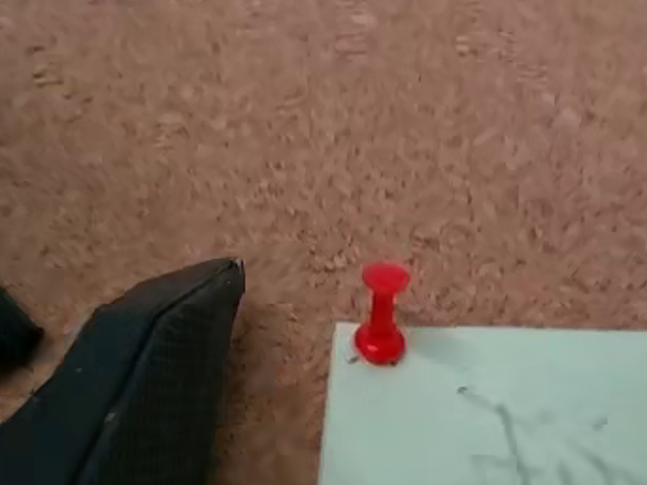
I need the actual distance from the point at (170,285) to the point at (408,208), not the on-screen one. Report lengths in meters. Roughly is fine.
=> Somewhere around 0.05 m.
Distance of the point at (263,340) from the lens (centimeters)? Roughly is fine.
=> The camera is 11 cm from the point at (263,340).
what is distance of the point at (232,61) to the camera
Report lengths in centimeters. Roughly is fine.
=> 16 cm, roughly.
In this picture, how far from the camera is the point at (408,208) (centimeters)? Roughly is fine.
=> 13 cm, roughly.
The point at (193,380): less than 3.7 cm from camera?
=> no
